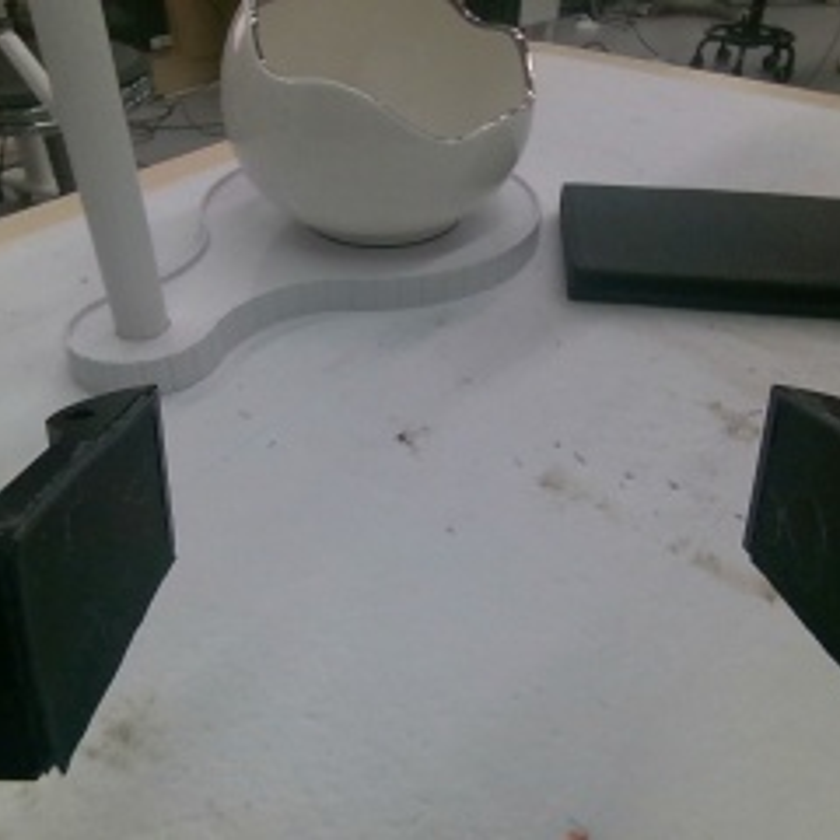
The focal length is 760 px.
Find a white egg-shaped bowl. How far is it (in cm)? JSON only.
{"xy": [376, 145], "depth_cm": 28.6}
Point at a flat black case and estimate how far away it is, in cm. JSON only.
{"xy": [775, 257], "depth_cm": 32.5}
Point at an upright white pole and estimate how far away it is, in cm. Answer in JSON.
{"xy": [92, 180], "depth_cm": 24.9}
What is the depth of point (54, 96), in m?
0.236
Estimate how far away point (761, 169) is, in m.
0.456
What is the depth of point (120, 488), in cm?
8.3
